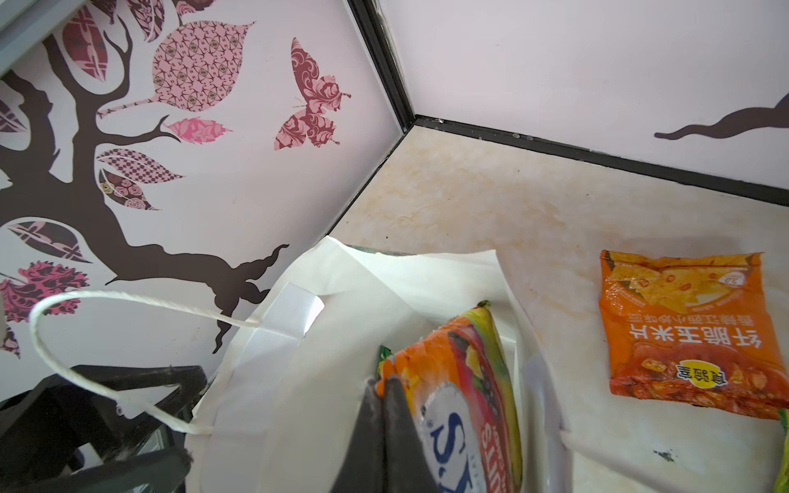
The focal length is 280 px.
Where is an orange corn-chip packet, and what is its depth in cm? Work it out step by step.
Pixel: (694, 350)
Edges: (693, 403), (695, 258)
Span in pixels = √((695 - 693)² + (403 - 258)²) = 145 px
Physical span ≈ 13.4 cm
Depth = focal length · physical span / span in pixels = 280 · 13.4 / 145 = 25.9 cm
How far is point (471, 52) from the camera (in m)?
0.467
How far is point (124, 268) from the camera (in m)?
0.423
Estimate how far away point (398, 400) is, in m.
0.079
